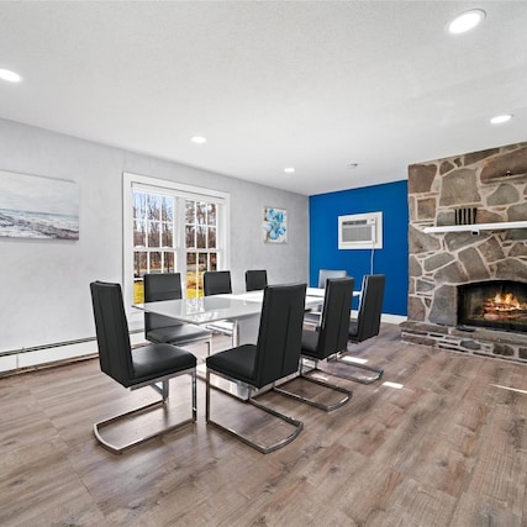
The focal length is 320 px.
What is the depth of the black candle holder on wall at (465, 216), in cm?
409.4
